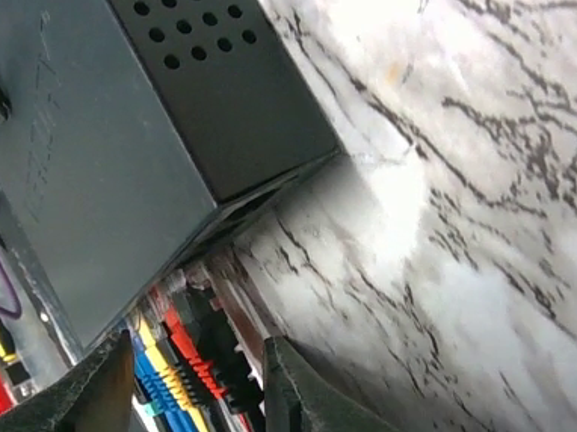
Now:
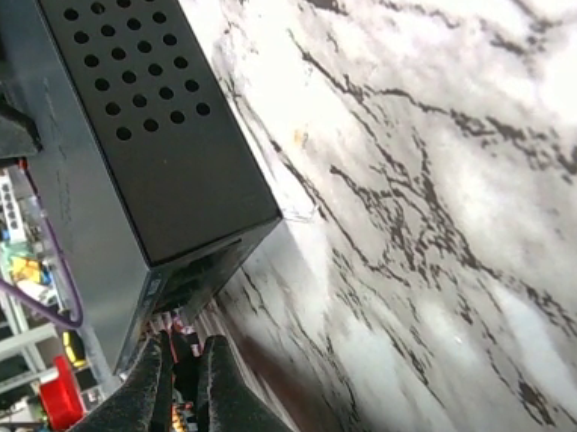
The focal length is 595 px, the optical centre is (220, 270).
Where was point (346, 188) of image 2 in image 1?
[465, 120]
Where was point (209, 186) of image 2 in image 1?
[284, 132]
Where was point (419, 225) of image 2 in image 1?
[573, 149]
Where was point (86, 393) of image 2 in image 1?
[19, 388]
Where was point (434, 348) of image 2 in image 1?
[572, 279]
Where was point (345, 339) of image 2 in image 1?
[434, 284]
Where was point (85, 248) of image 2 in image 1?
[86, 220]
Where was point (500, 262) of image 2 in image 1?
out of view
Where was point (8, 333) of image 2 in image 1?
out of view
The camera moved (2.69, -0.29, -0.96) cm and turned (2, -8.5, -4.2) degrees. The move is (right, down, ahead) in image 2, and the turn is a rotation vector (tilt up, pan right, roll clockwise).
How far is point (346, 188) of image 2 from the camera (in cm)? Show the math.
Same point in image 1: (465, 120)
Lens distortion: small
Without the rotation = (465, 120) rotated by (-2, 8.5, 4.2) degrees = (584, 154)
Shift in x = 584 − 346 = 238 px
Pixels from centre = 584 − 220 = 364 px
Depth = (focal length × move right − pixels from centre × move ahead) / shift = (595 × 2.69 − 364 × (-0.96)) / 238 = (1600.55 − (-349.44)) / 238 = 1949.99 / 238 = 8.2 cm
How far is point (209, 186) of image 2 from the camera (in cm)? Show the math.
Same point in image 1: (284, 132)
Lens distortion: small
Without the rotation = (284, 132) rotated by (-2, 8.5, 4.2) degrees = (384, 159)
Shift in x = 384 − 209 = 175 px
Pixels from centre = 384 − 220 = 164 px
Depth = (focal length × move right − pixels from centre × move ahead) / shift = (595 × 2.69 − 164 × (-0.96)) / 175 = (1600.55 − (-157.44)) / 175 = 1757.99 / 175 = 10.0 cm
